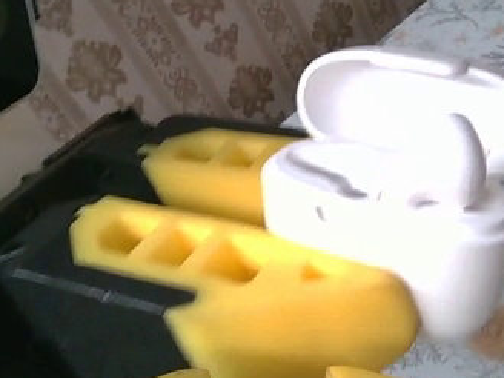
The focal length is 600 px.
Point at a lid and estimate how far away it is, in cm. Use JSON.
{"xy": [377, 97], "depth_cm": 11.1}
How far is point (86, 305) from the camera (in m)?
0.103
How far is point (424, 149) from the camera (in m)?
0.100
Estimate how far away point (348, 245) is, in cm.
10.1
